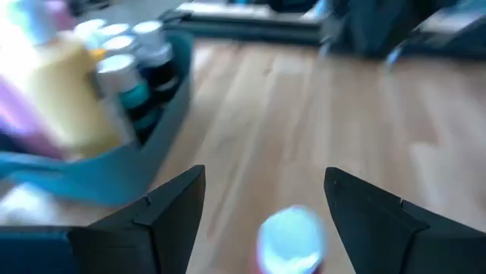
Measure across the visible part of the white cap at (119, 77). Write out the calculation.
Physical span ≈ 3.2 cm
Edge pixels: (113, 55), (124, 91)
Span in the image = √((124 - 113)² + (91 - 55)²) = 38 px
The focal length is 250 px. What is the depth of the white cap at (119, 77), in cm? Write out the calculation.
Depth = focal length × physical span / span in the image = 250 × 3.2 / 38 = 21.1 cm
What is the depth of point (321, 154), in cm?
25.9
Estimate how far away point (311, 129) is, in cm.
28.5
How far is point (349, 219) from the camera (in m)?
0.086
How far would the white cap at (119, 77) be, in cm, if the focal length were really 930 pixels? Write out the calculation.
Depth = focal length × physical span / span in the image = 930 × 3.2 / 38 = 78.3 cm
